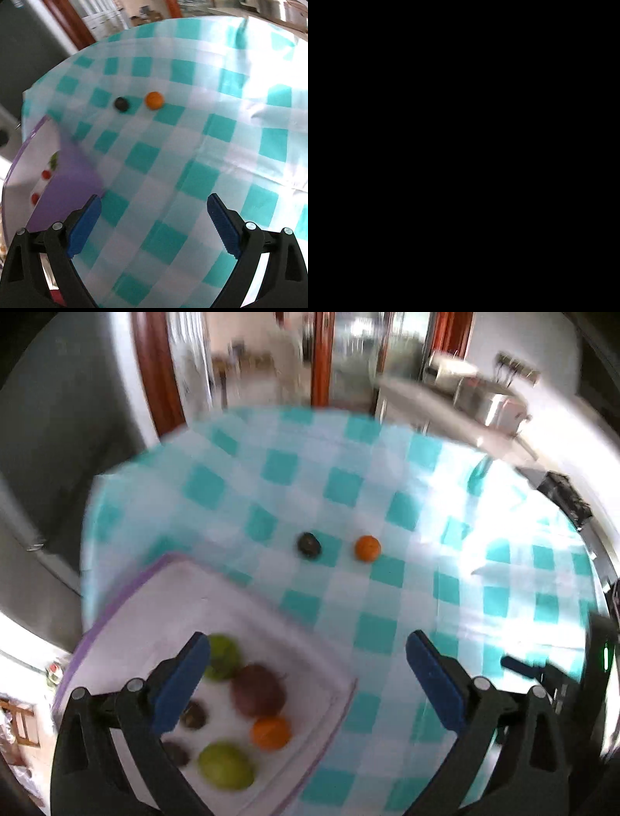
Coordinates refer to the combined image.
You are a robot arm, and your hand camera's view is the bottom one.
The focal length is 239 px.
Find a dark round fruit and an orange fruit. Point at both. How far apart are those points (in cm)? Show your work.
Dark round fruit: at (309, 544), depth ≈ 37.2 cm
Orange fruit: at (367, 548), depth ≈ 37.2 cm
Difference in the image plane ≈ 9.3 cm
Depth difference = 37.2 - 37.2 = 0.0 cm
Distance = sqrt(difference in the image plane^2 + depth difference^2) = sqrt(9.3^2 + 0.0^2) = 9.3 cm
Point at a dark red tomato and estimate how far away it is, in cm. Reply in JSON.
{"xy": [258, 690], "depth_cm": 23.0}
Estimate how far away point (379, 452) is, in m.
0.366
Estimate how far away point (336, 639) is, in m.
0.315
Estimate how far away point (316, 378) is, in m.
0.933
